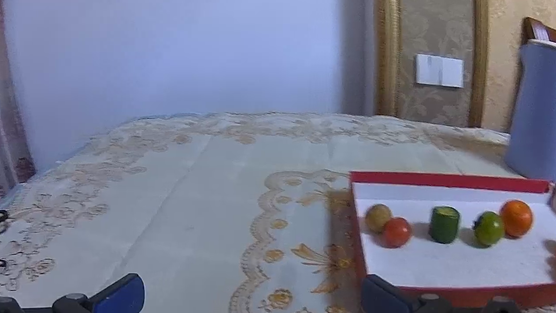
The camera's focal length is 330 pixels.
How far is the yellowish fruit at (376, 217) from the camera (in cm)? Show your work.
True size ≈ 2.8 cm
Endpoints: (368, 229), (385, 205)
Size in the image = √((385 − 368)² + (229 − 205)²) = 29 px
Distance from the camera = focal length × true size ÷ size in the image = 330 × 2.8 ÷ 29 = 31.9 cm
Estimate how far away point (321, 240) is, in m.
0.305
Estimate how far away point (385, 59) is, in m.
0.807
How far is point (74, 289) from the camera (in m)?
0.257
